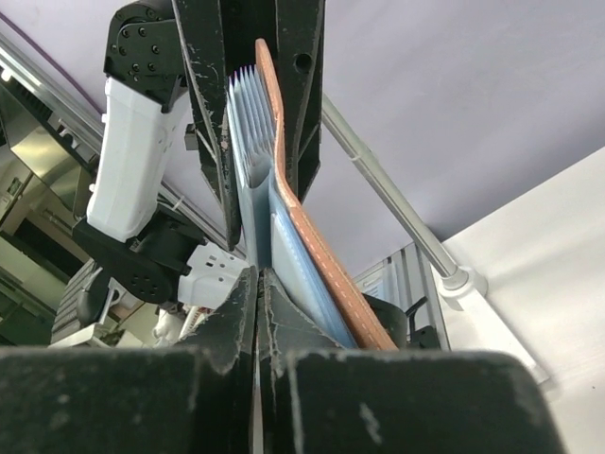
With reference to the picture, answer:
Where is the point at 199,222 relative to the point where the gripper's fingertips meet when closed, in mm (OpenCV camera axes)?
(-180, -25, 618)

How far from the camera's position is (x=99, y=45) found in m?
0.633

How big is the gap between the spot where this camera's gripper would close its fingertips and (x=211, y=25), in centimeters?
11.2

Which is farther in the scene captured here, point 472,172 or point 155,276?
point 472,172

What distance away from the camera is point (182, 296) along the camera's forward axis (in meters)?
0.437

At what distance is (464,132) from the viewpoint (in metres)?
0.647

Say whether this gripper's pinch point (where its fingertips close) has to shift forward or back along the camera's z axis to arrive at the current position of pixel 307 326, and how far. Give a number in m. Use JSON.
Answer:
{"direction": "back", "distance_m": 0.058}

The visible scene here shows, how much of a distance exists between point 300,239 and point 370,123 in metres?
0.589

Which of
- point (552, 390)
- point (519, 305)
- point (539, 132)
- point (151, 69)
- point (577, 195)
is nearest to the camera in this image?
point (151, 69)

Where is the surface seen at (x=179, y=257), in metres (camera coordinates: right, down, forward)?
(-0.135, 0.034, 0.436)

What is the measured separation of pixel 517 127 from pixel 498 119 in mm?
29

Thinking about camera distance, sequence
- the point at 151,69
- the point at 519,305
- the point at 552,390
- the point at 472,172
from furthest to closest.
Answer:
the point at 472,172 > the point at 519,305 > the point at 552,390 > the point at 151,69

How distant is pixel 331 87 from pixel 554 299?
1.346 ft

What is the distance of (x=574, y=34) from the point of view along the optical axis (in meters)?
0.563

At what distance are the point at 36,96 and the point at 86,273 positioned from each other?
1.051ft

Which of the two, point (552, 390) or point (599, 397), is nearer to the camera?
point (599, 397)

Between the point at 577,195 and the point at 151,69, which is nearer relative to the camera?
the point at 151,69

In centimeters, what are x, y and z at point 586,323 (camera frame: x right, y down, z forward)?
(28.7, 9.8, 44.3)

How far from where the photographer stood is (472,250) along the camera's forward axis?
640 mm

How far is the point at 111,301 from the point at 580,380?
571 millimetres

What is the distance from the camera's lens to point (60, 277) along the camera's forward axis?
456.6 centimetres

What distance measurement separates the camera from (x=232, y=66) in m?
0.186

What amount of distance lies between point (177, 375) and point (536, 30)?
676 mm

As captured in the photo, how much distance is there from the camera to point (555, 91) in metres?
0.600

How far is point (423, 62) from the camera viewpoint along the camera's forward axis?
602mm

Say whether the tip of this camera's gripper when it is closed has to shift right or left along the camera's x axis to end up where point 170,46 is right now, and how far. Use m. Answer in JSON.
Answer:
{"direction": "left", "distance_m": 0.074}

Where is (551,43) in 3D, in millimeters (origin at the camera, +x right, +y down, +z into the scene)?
(326, -242, 571)
